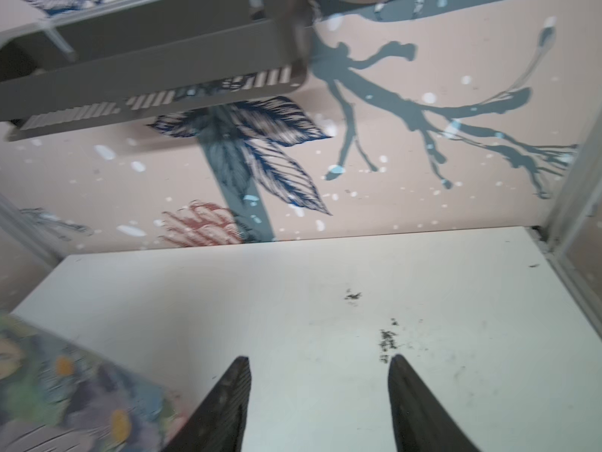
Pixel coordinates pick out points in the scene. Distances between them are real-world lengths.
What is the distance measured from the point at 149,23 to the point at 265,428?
0.507 meters

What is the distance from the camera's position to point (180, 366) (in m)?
0.436

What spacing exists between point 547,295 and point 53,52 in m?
0.792

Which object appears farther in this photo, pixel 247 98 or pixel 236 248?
pixel 236 248

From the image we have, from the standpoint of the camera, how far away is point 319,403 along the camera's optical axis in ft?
1.141

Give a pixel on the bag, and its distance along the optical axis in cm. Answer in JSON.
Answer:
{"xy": [57, 375], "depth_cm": 21.6}

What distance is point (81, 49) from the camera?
0.363 meters

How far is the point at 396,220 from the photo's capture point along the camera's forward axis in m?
0.528

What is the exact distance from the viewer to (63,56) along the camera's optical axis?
0.372 m

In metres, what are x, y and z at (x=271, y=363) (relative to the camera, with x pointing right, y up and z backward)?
(-0.045, -0.199, -0.402)

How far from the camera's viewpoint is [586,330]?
32.5 centimetres

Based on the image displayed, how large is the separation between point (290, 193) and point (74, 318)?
20.16 inches

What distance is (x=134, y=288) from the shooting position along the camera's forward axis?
0.590m

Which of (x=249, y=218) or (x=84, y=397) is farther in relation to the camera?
(x=249, y=218)

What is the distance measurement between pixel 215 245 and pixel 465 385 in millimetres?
565

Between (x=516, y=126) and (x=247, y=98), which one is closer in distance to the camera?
(x=247, y=98)

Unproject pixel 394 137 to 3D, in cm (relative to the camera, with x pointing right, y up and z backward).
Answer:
(16.1, 14.2, -42.3)

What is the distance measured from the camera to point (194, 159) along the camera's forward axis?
517 mm
